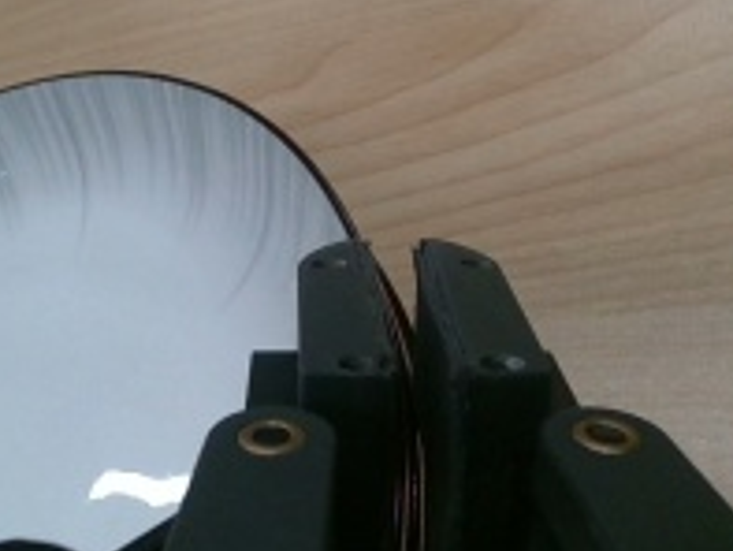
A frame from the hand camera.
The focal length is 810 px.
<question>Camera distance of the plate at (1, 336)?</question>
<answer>17.1 centimeters</answer>
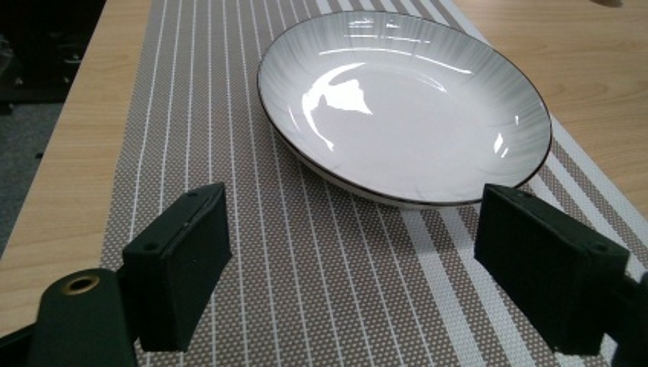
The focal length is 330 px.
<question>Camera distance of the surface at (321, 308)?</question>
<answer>15.2 centimeters</answer>
